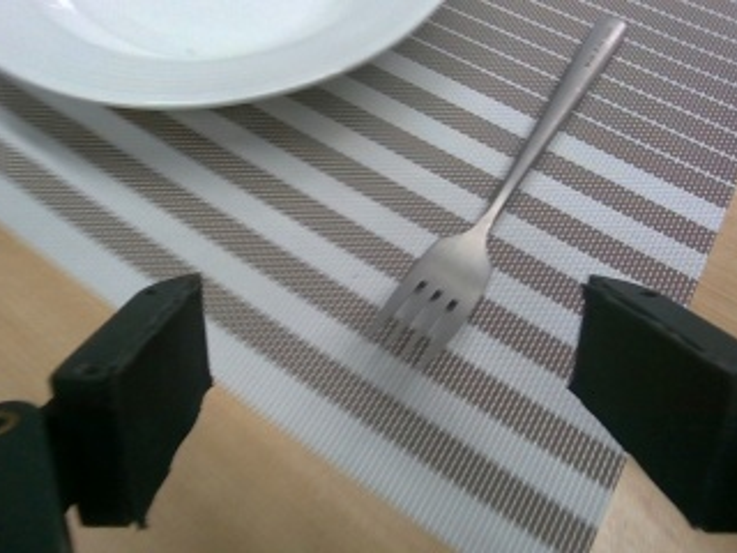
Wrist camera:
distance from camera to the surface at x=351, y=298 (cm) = 16.8
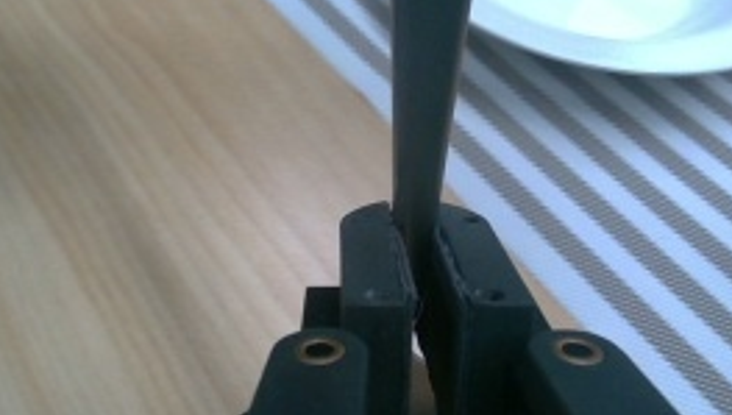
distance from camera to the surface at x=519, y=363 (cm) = 7.5
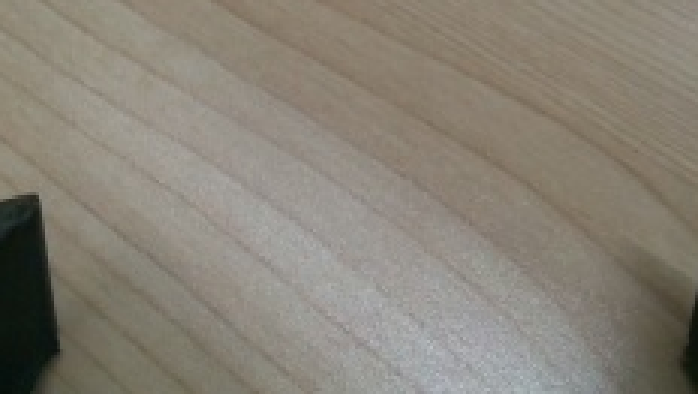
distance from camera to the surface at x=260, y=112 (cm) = 11.5
